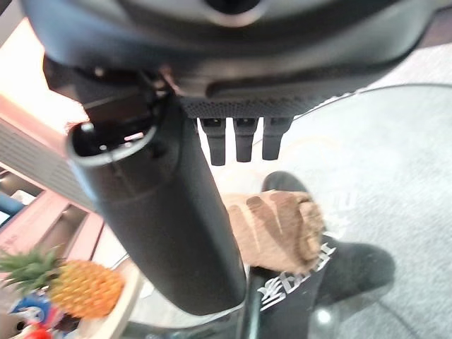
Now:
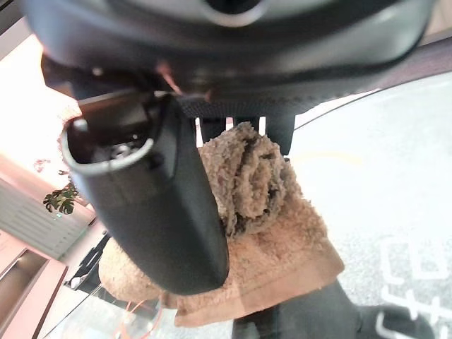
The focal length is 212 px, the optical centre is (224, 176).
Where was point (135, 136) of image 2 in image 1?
moved
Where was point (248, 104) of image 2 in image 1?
on the gripper
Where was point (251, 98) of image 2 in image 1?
on the gripper
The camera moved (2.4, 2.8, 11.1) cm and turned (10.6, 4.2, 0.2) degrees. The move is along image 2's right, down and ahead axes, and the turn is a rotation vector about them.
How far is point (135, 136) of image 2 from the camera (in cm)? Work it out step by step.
Same point in image 1: it moved, so can't triangulate
Depth ≈ 5.6 cm
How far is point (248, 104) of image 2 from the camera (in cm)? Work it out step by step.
Same point in image 1: it moves with the camera, so can't triangulate
Depth ≈ 6.9 cm
